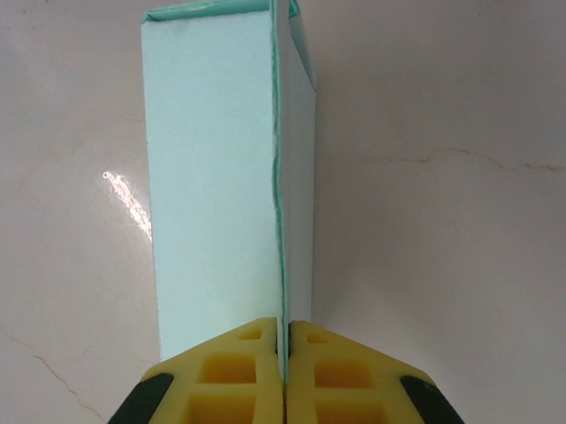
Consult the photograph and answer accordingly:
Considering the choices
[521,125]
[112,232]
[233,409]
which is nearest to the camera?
[233,409]

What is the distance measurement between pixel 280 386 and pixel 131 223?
18.5 centimetres

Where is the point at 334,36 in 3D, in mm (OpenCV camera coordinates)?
(29, -95, 187)

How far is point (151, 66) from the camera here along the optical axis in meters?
0.092

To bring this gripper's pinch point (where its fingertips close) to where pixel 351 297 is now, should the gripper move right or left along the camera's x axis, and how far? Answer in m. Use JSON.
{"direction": "right", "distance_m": 0.039}

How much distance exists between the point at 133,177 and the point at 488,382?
0.241 meters

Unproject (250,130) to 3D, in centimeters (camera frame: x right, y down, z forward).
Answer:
(-0.8, -2.1, 8.9)

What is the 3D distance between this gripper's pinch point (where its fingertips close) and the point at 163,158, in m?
0.059

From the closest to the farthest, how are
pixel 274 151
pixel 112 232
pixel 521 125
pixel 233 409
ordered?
pixel 233 409 < pixel 274 151 < pixel 521 125 < pixel 112 232

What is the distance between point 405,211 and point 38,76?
238mm

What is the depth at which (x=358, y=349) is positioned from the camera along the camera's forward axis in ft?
0.239

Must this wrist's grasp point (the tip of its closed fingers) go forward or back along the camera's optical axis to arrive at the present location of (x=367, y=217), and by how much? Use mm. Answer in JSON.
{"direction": "forward", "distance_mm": 102}

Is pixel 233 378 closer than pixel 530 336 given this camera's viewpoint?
Yes

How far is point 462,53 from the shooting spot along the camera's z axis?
0.586ft

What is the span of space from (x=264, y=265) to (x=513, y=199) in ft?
0.516

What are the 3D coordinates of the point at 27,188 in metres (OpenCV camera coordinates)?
(-0.166, -0.015, 0.226)

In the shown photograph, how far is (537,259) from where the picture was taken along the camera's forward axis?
0.185m

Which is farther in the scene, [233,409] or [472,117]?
[472,117]

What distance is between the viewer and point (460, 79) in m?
0.180

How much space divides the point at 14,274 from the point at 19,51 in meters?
0.145

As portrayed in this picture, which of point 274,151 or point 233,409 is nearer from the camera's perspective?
point 233,409

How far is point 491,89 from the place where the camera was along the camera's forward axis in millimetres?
178

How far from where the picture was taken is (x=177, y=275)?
0.100m

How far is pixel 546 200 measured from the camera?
0.181 metres

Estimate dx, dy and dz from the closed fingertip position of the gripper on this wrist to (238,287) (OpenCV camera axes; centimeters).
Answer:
(-1.3, -1.3, 0.3)

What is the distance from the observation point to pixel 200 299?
0.326ft

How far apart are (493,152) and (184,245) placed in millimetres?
167
